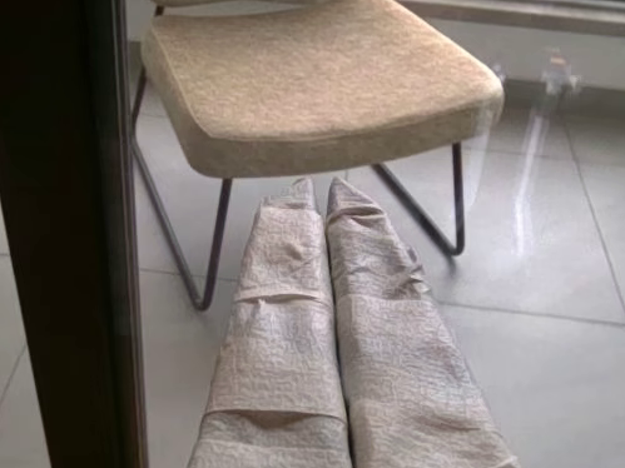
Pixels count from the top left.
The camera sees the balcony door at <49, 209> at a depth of 0.663 m.
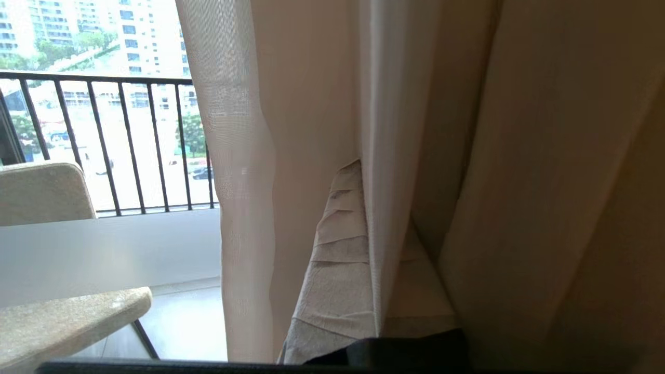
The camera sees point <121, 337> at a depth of 1.436 m.
